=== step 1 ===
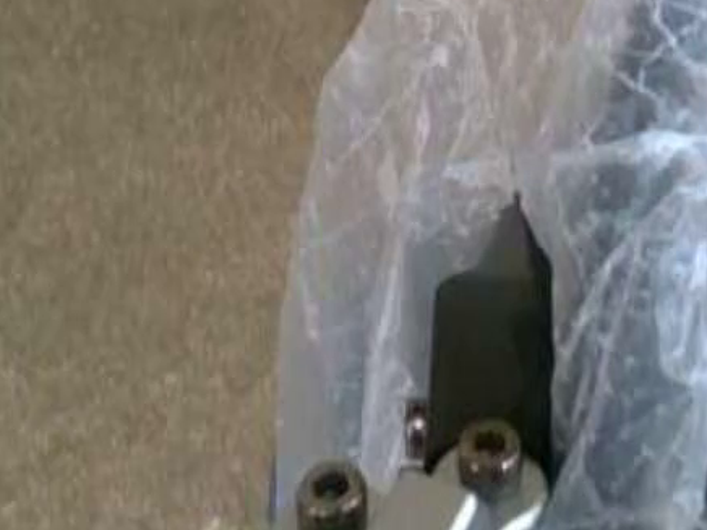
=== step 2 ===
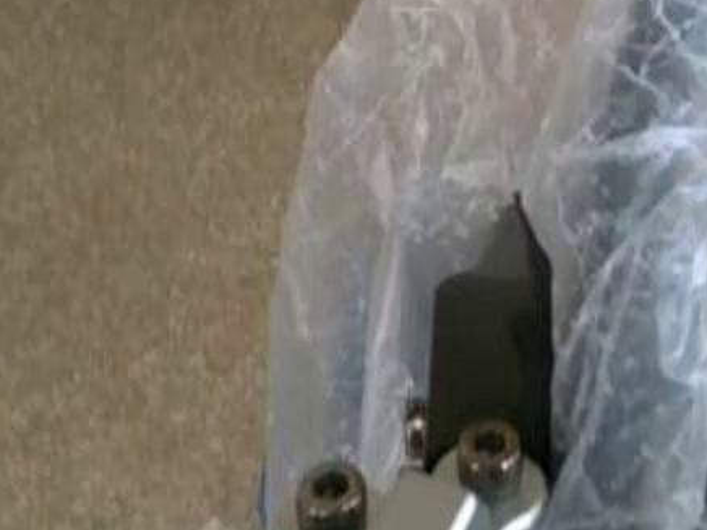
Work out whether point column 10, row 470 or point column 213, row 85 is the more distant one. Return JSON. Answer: {"result": "point column 213, row 85"}
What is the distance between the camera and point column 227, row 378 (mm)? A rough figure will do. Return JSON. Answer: {"result_mm": 433}
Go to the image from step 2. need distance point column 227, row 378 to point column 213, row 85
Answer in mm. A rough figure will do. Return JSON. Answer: {"result_mm": 173}
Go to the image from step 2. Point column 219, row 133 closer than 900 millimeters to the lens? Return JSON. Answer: {"result": true}
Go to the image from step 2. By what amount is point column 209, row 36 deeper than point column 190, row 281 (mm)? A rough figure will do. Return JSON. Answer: {"result_mm": 102}
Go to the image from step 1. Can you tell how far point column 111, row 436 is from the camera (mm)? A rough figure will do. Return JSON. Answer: {"result_mm": 416}
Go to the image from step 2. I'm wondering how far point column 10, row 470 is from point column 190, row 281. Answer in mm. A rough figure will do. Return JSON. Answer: {"result_mm": 115}
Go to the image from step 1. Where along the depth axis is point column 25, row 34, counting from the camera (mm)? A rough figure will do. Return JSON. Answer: {"result_mm": 551}
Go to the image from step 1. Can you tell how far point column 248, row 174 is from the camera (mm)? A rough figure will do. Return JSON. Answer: {"result_mm": 512}
